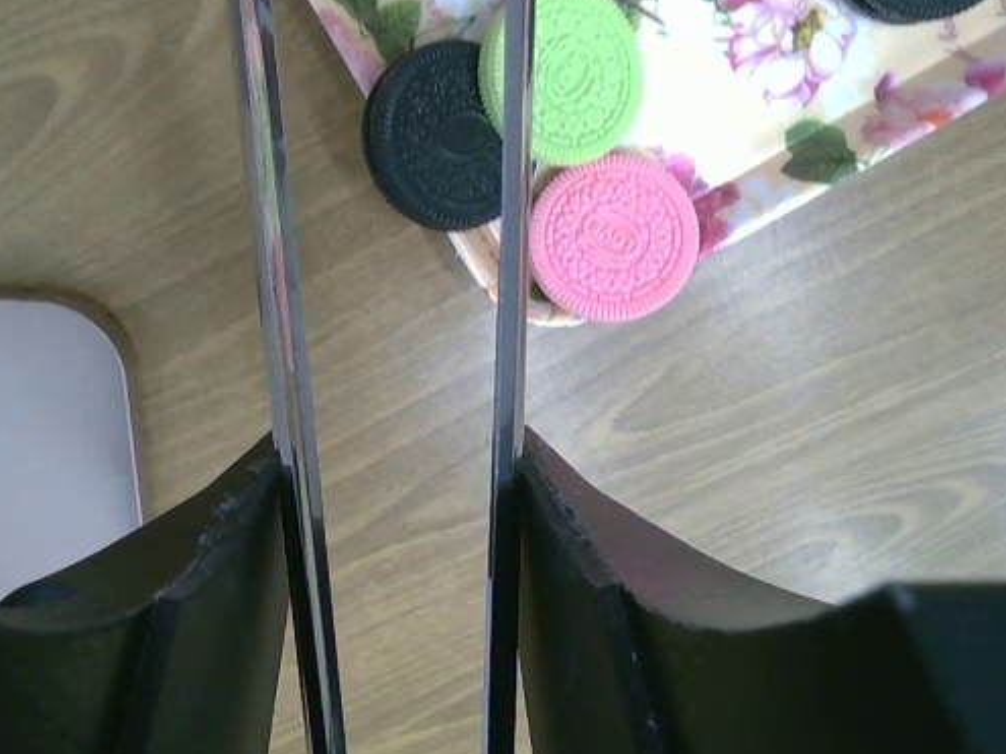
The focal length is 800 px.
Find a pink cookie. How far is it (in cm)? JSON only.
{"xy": [612, 226], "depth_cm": 20.9}
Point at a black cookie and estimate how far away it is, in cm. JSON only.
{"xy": [431, 141], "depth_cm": 19.1}
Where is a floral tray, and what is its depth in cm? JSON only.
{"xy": [779, 90], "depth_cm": 21.4}
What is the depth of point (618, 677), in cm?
6.9
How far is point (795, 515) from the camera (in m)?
0.262
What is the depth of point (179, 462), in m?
0.248
